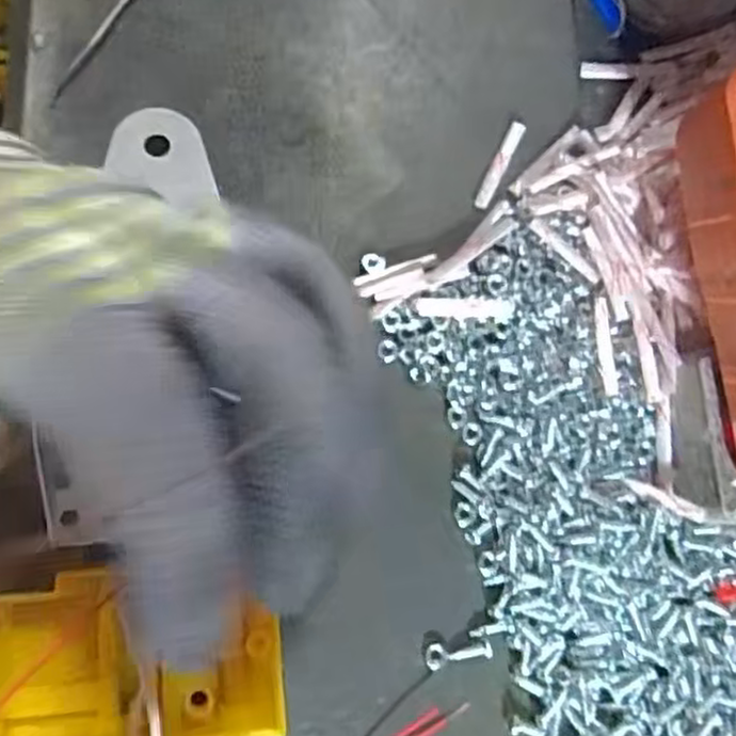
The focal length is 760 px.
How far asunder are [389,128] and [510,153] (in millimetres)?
42

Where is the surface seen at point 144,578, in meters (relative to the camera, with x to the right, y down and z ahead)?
(-0.035, 0.033, 0.119)

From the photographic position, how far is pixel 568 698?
23.8 cm

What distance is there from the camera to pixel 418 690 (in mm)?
234

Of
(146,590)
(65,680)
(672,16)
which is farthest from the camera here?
(672,16)

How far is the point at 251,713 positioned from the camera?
202 mm

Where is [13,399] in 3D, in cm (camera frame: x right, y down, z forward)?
(-5.9, 0.5, 12.4)

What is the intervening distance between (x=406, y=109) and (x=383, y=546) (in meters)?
0.145

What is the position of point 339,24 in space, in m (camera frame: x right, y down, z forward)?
(-0.010, -0.117, 0.254)

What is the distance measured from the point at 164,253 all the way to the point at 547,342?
14.8 centimetres

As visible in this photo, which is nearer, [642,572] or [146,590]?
[146,590]

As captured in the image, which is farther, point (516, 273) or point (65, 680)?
point (516, 273)

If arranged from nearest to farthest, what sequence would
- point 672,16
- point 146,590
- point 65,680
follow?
1. point 146,590
2. point 65,680
3. point 672,16

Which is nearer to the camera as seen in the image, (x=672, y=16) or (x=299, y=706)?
(x=299, y=706)

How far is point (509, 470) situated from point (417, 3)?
162mm

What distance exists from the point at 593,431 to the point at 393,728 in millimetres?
109

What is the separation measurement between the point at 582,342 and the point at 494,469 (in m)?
0.050

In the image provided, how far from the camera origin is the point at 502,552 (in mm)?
240

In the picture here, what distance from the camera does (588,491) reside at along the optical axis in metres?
0.241

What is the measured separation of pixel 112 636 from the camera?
213 mm

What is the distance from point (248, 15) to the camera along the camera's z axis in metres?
0.253

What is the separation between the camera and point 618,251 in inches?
9.68

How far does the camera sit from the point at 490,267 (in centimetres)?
24.8
